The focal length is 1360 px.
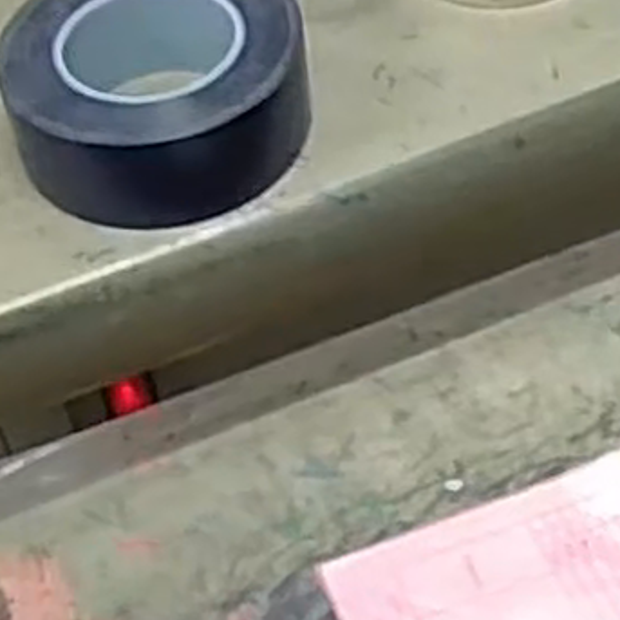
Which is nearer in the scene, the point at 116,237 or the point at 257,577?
the point at 257,577

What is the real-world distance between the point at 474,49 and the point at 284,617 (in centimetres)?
29.6

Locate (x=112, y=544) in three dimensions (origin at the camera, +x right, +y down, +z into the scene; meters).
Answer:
(-0.069, 0.082, 0.488)

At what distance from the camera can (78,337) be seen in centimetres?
56.8

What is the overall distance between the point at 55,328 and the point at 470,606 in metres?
0.207

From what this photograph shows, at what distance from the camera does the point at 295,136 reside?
589 millimetres

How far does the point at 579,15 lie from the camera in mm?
648

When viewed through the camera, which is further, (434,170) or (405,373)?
(434,170)

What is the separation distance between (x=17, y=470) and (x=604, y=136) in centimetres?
30.0

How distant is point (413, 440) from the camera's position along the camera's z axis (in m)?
0.505

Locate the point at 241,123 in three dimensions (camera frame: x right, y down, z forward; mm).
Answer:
(-29, -79, 572)

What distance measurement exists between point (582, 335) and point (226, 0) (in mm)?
216

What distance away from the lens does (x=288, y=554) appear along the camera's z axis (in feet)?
1.581

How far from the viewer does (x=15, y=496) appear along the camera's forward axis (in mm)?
503

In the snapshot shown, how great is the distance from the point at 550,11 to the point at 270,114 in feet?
0.535

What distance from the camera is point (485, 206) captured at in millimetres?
607

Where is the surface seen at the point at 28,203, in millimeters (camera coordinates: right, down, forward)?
(-126, -48, 605)

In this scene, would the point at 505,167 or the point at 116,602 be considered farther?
the point at 505,167

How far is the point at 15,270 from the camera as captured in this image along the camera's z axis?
0.580 m

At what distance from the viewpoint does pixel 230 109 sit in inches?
22.08

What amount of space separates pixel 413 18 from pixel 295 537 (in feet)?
0.932

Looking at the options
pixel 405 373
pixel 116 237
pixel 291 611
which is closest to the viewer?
pixel 291 611

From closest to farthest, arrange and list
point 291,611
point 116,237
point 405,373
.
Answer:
point 291,611
point 405,373
point 116,237
